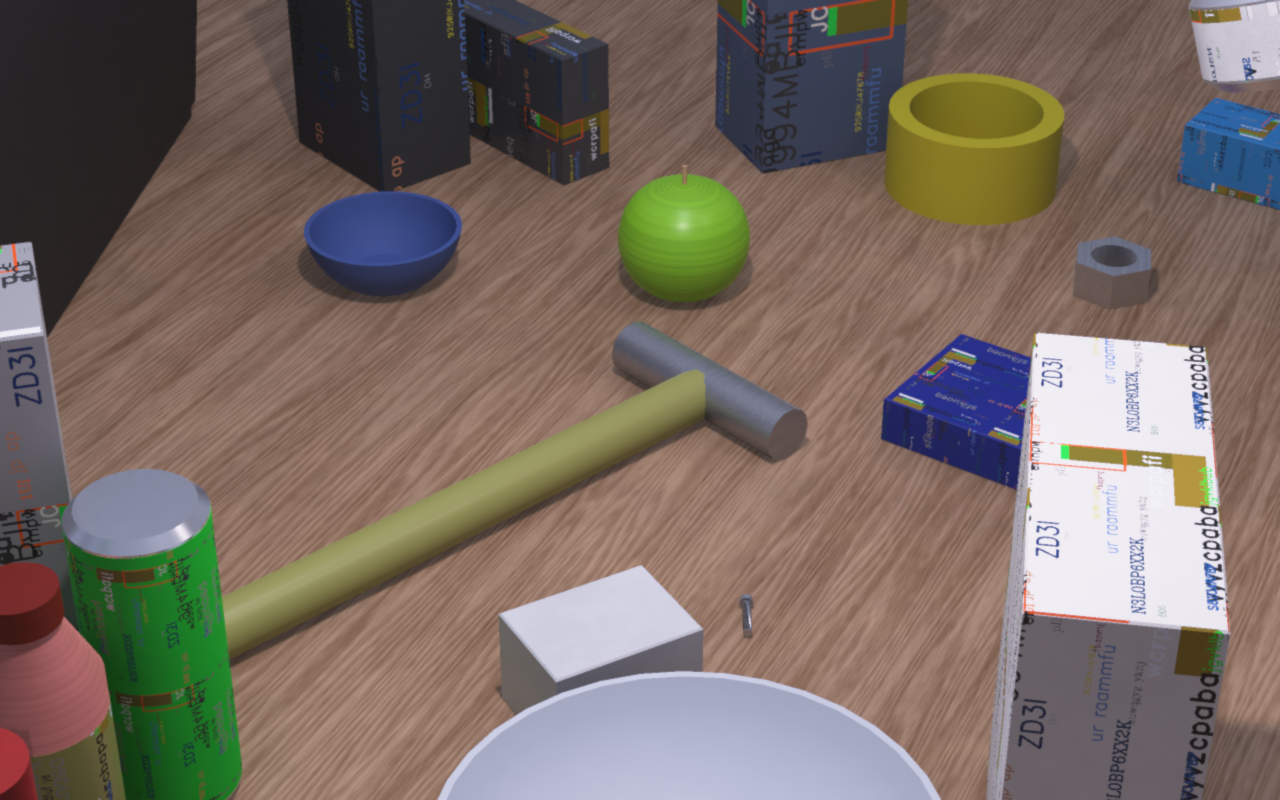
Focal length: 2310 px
distance camera the nut at (1112, 272)
Use cm. Roughly is fine. Return JSON.
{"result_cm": 121}

How much distance separates the camera from pixel (849, 120), in cm? Roughly is fine. Return JSON.
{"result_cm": 135}

Which object, the box at (537, 89) or pixel (938, 385), has more distance to the camera? Return JSON.
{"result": "box at (537, 89)"}

I'd like the distance from the camera to pixel (918, 788). Use cm. Roughly is fine. Return JSON.
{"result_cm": 84}

How far off is pixel (195, 93) from whoever took this picture, in cm? Roughly is fine. Return JSON.
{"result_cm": 141}

From where this photo was taken, how far away is pixel (964, 94), in cm? Roughly is fine. Return JSON.
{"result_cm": 135}

